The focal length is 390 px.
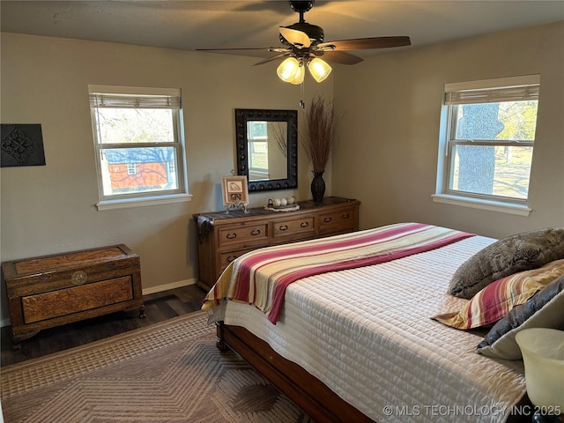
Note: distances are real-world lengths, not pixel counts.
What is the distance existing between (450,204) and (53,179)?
11.6 ft

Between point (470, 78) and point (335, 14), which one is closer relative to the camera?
point (335, 14)

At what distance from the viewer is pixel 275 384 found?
2213 millimetres

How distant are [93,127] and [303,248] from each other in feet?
7.25

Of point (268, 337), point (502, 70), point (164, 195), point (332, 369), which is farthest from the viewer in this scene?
point (164, 195)

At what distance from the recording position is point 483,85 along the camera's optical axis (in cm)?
331

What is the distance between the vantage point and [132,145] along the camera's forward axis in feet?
12.1

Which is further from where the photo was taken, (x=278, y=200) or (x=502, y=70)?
(x=278, y=200)

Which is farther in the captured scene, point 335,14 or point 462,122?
point 462,122

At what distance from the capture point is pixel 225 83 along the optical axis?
3996 mm

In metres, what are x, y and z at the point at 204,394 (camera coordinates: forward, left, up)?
(2.34, 0.46, -1.08)

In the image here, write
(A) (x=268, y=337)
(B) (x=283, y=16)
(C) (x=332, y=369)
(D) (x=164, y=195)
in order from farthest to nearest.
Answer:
(D) (x=164, y=195) → (B) (x=283, y=16) → (A) (x=268, y=337) → (C) (x=332, y=369)

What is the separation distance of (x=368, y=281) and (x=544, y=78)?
7.25 feet

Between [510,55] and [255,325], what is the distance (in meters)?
2.85

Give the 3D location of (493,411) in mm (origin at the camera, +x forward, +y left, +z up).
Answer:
(1205, -645, -613)

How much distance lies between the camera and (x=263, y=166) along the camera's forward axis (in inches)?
172

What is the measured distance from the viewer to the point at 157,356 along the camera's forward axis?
9.00 feet

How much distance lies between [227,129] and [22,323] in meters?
2.45

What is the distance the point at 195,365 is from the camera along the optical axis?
2629 mm

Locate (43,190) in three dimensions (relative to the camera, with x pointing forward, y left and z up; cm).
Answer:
(325, 197, 17)

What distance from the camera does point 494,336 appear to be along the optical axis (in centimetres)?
138

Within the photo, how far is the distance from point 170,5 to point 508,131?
278 cm

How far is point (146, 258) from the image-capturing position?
3824mm
